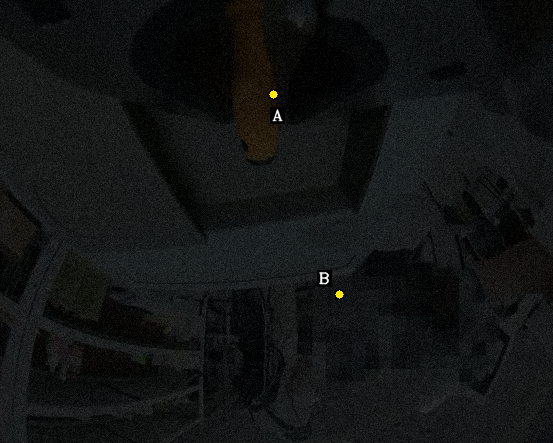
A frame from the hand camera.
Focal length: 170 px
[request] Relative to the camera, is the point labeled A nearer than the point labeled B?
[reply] yes
